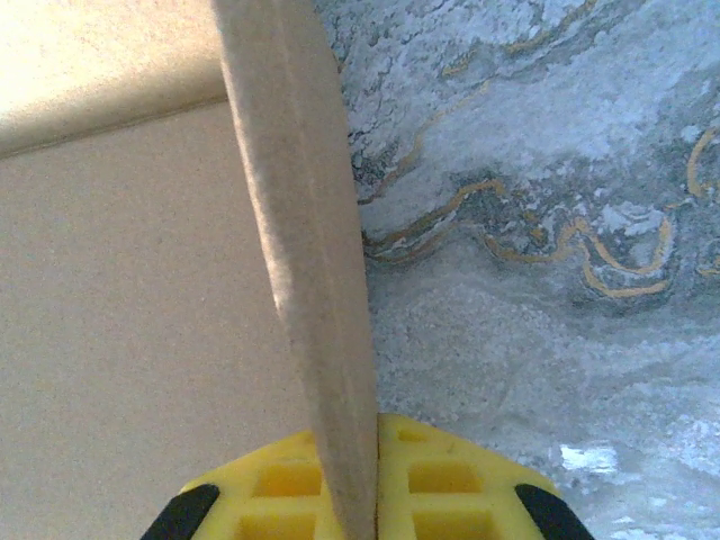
**Question:** Which is farther from the spot the photo was taken from, point column 414, row 433 or point column 80, row 353? Return JSON.
**Answer:** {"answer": "point column 80, row 353"}

**Question:** Going by depth from the camera, is point column 593, row 394 the nearer one relative to point column 105, row 347? Return JSON.
**Answer:** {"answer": true}

**Question:** Tell me which of point column 672, row 370 and point column 88, row 458 is more distant from the lens. Return JSON.
**Answer:** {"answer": "point column 88, row 458"}

**Question:** Depth reading at point column 122, row 101 in cm? Return JSON.
**Answer:** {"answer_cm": 10.9}

**Question:** Q: distance between point column 105, row 347 and point column 414, row 433 in cm? Return JSON.
**Answer:** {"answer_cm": 9.5}

**Question:** What's the as-the-crow-flies distance from point column 593, row 394 to point column 80, row 353 in cm? Return JSON.
**Answer:** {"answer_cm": 13.9}

